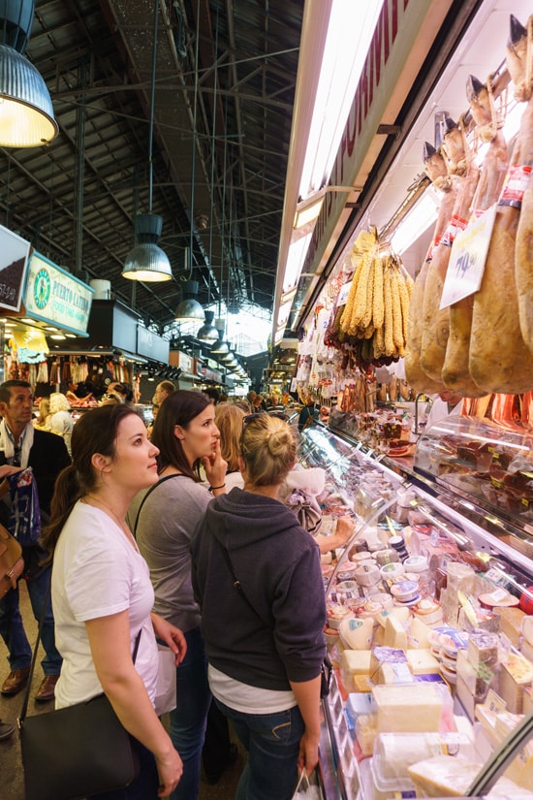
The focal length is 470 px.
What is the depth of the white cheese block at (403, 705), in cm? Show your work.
Edges: (373, 707), (443, 707)
Real span ≈ 20.0 cm
Span in the image = 443 - 373 = 70 px
Distance from the camera = focal length × real span / span in the image = 470 × 20.0 / 70 = 134.3 cm
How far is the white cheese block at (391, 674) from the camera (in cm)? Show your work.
Edges: (373, 677), (414, 677)
Real span ≈ 13.5 cm
Span in the image = 414 - 373 = 41 px
Distance from the camera = focal length × real span / span in the image = 470 × 13.5 / 41 = 154.8 cm
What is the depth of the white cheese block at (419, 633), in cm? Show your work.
Edges: (416, 617), (416, 648)
Real span ≈ 11.5 cm
Span in the image = 648 - 617 = 31 px
Distance from the camera = focal length × real span / span in the image = 470 × 11.5 / 31 = 174.4 cm
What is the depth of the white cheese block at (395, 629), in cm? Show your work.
Edges: (394, 614), (394, 648)
Real span ≈ 12.4 cm
Span in the image = 648 - 614 = 34 px
Distance from the camera = focal length × real span / span in the image = 470 × 12.4 / 34 = 171.4 cm
